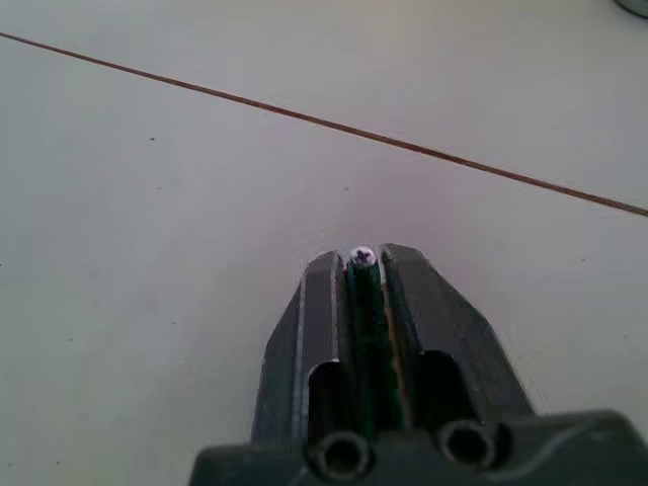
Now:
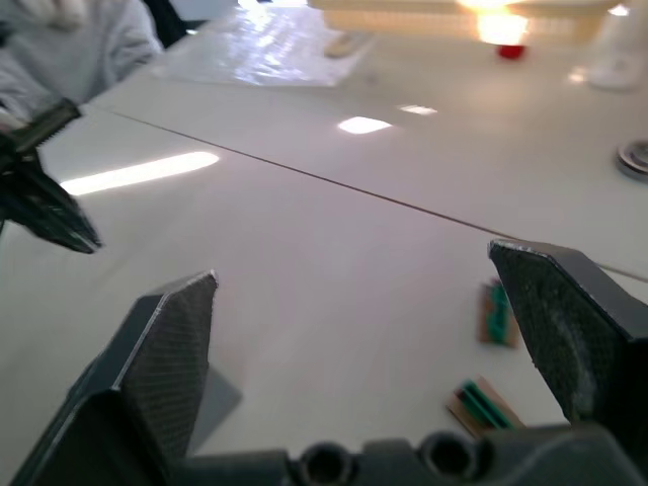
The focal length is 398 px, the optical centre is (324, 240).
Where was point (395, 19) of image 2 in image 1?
out of view
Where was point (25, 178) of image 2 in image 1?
out of view
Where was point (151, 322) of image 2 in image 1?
on the gripper
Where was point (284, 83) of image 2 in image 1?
out of view
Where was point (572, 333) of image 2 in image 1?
on the gripper
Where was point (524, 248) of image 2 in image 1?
on the gripper
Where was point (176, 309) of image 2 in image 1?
on the gripper
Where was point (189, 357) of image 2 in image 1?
on the gripper
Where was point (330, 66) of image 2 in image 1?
out of view
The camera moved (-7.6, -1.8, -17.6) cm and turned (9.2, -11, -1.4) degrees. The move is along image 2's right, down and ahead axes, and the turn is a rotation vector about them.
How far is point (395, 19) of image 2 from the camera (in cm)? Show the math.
Match in image 1: out of view, so can't triangulate
Depth ≈ 48.3 cm
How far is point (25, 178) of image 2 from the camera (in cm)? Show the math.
Match in image 1: out of view, so can't triangulate
Depth ≈ 23.1 cm
